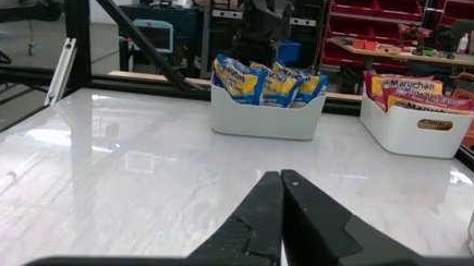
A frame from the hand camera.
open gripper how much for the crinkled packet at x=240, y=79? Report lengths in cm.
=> 5.2 cm.
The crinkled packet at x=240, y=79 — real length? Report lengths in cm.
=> 8.4 cm.
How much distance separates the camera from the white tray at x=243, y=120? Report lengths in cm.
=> 58.5 cm.
